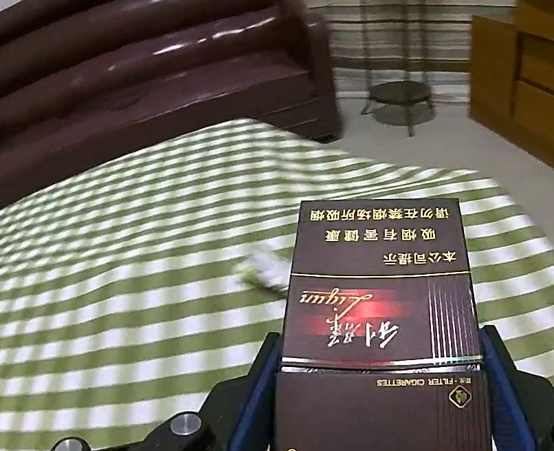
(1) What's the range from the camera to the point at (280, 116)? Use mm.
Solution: Roughly 1640 mm.
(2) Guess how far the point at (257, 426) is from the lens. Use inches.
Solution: I'd estimate 3.4 in.
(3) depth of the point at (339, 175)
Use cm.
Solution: The point at (339, 175) sits about 42.3 cm away.
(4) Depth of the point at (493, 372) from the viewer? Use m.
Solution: 0.089 m from the camera.
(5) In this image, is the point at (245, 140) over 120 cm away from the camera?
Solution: No
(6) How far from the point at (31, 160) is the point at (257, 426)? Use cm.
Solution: Approximately 169.5 cm.
